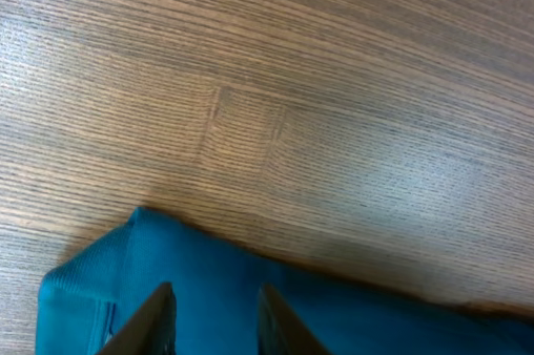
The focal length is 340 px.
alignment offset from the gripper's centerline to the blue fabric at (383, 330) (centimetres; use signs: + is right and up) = [10, -10]
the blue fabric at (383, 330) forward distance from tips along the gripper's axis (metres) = 0.07
